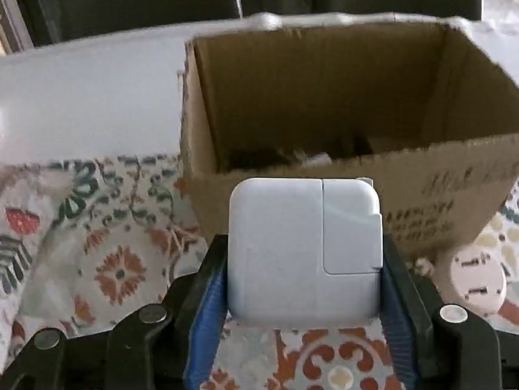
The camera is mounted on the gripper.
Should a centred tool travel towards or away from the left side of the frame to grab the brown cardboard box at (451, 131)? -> away from
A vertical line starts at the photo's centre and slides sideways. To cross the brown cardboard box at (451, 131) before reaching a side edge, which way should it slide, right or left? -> right
